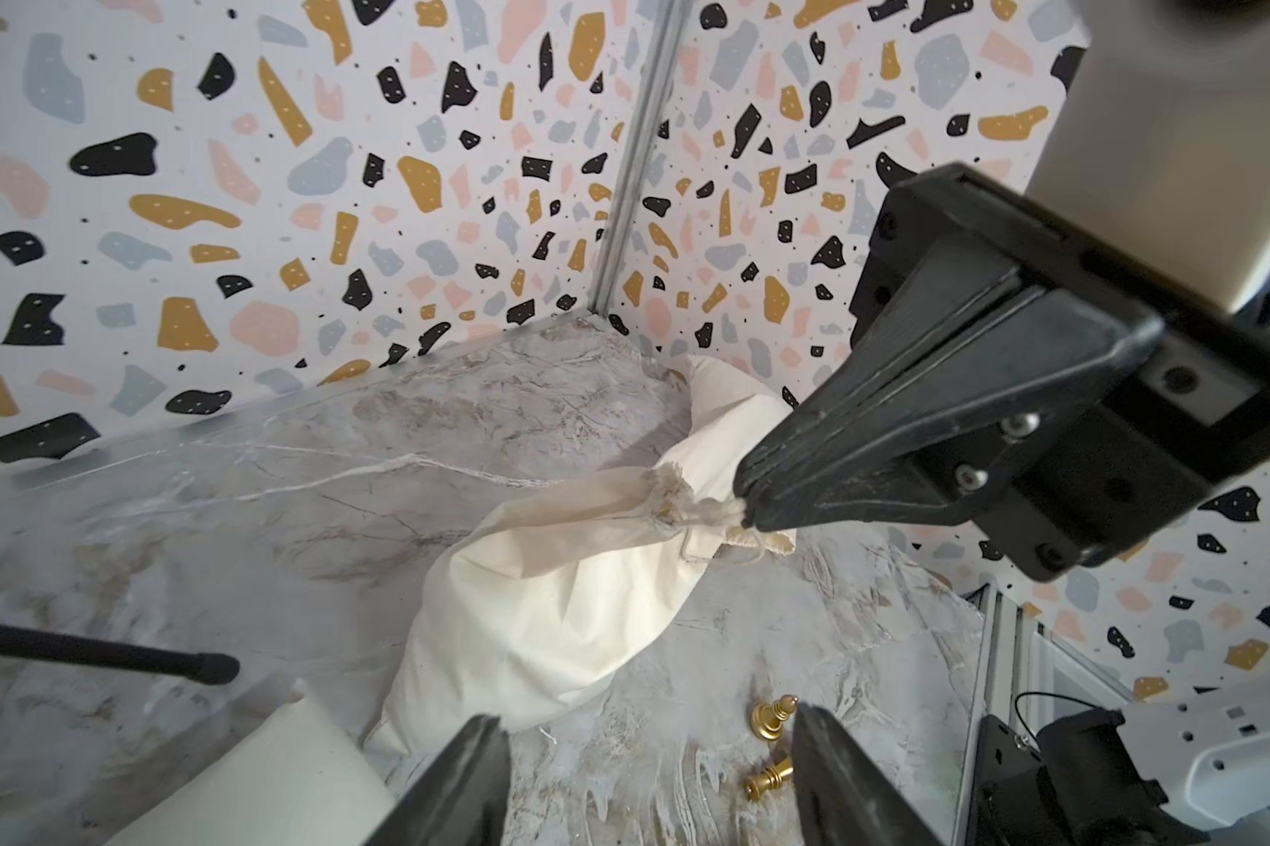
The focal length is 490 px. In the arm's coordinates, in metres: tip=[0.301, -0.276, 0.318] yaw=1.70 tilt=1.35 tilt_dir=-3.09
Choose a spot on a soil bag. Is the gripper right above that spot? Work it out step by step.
Soil bag: pixel (552, 594)
Going straight down, the gripper lands: below the picture
Offset right in the picture: about -0.011 m
Offset up in the picture: about 0.118 m
Picture right, in the arm's axes = (cos(yaw), sin(yaw)) = (cos(1.70), sin(1.70)) = (-0.129, 0.992)
Picture up, in the arm's axes = (-sin(yaw), cos(yaw)) = (-0.992, -0.129)
Move = offset right * picture right + offset up * picture up = -0.011 * (-0.129, 0.992) + 0.118 * (-0.992, -0.129) = (-0.116, -0.026) m
Target = tip + move = (0.301, -0.276) + (-0.116, -0.026) = (0.185, -0.302) m
Distance to move = sqrt((-0.116)^2 + (-0.026)^2) = 0.119 m
Lined up (within 0.02 m)? 0.119 >= 0.02, so no
